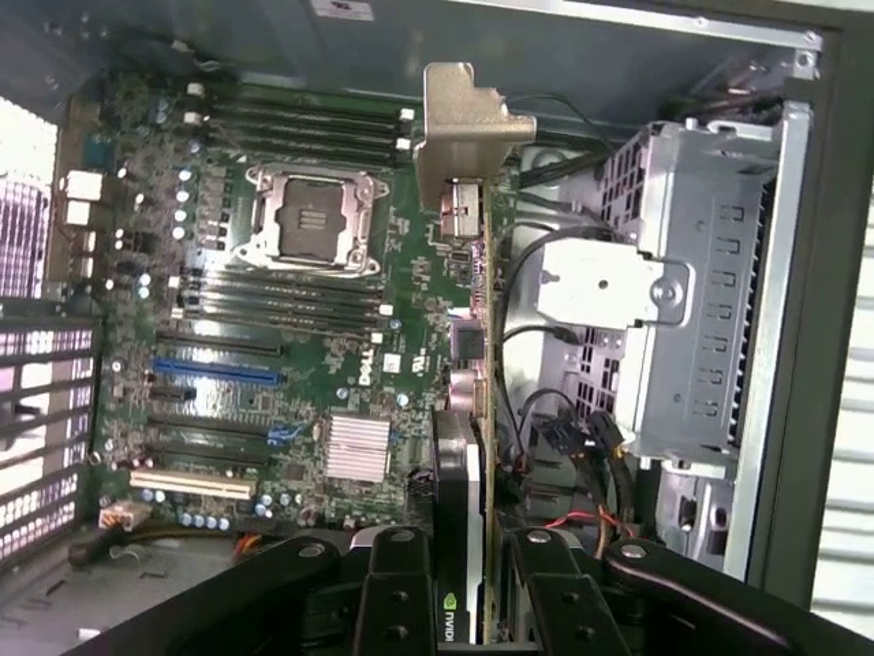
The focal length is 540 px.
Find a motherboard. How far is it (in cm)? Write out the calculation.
Location: (280, 290)
Endpoints: (251, 517), (301, 92)
Size in the image = √((301 − 251)² + (517 − 92)²) = 428 px
True size ≈ 30.7 cm
Depth = focal length × true size / size in the image = 540 × 30.7 / 428 = 38.7 cm
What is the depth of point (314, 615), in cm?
9.6
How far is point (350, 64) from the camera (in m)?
0.339
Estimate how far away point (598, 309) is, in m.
0.309
